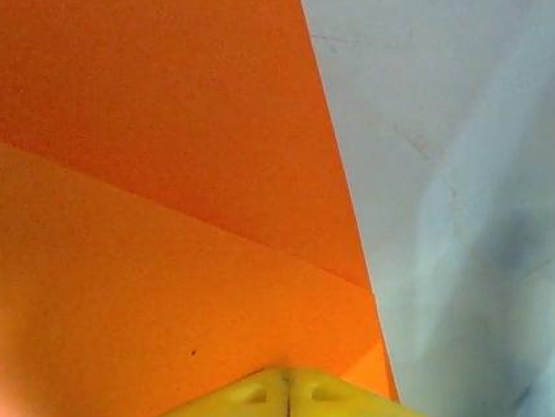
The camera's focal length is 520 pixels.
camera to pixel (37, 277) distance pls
~0.064m
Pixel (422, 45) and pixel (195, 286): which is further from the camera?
Pixel (422, 45)
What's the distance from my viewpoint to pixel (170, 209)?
~0.074m
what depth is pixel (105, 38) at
~0.065m
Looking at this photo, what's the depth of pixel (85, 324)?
~0.069m
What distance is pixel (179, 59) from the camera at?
~0.071m
